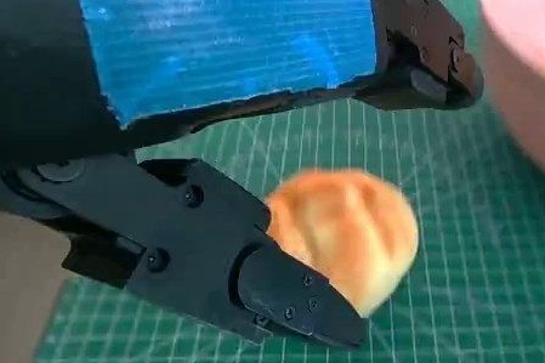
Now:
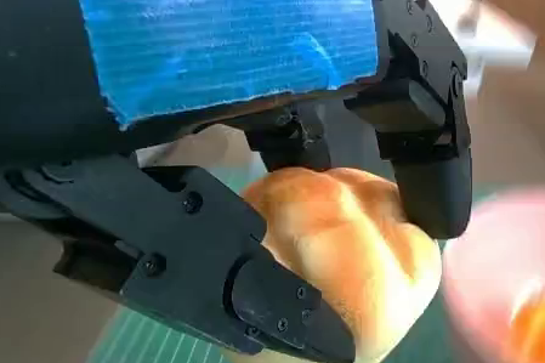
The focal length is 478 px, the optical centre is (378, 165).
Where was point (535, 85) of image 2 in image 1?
out of view
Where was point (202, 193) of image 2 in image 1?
on the gripper
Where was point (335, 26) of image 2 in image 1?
moved
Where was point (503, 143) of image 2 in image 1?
out of view
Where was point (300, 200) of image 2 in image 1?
moved
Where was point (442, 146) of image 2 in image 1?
moved
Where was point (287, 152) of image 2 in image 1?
moved
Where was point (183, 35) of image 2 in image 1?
on the gripper
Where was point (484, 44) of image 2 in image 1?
out of view
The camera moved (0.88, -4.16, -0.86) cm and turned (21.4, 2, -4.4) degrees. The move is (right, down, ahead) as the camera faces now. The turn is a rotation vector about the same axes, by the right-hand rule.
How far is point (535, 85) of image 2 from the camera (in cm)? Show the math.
Same point in image 1: out of view, so can't triangulate
Estimated depth ~ 313.2 cm
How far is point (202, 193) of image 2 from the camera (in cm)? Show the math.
Same point in image 1: it moves with the camera, so can't triangulate
Estimated depth ~ 8.3 cm
